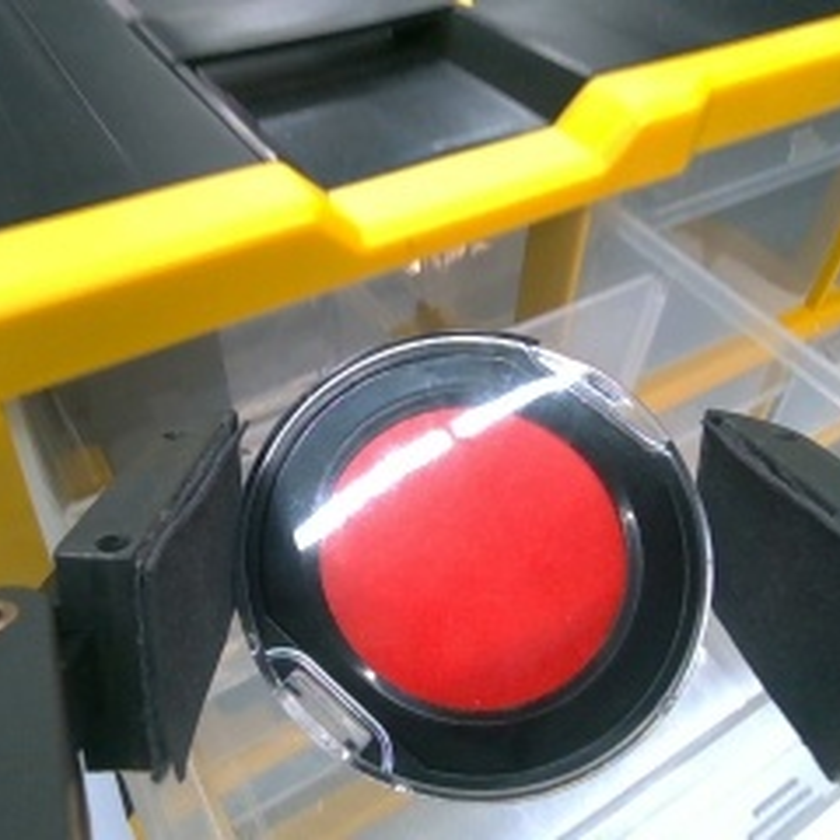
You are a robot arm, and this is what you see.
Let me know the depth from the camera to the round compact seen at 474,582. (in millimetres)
Depth: 79mm.
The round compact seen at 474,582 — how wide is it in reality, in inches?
The round compact seen at 474,582: about 2.0in.
